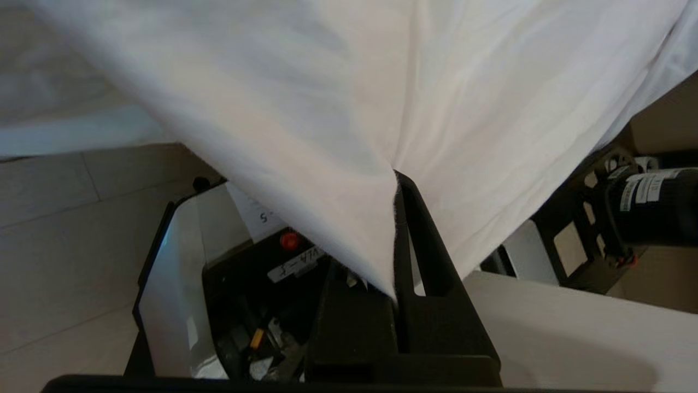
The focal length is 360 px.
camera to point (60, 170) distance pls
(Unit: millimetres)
605 mm
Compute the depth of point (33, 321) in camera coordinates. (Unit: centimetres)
58.4 cm
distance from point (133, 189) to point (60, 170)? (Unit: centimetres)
11.2 cm
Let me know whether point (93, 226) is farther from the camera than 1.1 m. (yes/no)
no
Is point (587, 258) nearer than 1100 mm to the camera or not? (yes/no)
yes
